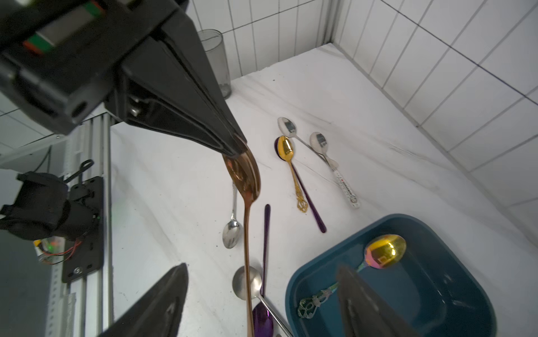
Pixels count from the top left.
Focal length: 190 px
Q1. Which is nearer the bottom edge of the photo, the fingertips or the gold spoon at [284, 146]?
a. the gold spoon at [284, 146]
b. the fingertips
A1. b. the fingertips

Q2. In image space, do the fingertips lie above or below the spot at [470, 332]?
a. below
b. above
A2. b. above

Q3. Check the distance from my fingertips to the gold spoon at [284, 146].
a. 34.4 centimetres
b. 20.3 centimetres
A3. a. 34.4 centimetres

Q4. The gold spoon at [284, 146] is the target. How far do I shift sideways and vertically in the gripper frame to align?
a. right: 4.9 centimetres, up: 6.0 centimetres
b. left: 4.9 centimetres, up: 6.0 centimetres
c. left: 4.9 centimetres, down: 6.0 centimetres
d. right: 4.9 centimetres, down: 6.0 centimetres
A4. d. right: 4.9 centimetres, down: 6.0 centimetres

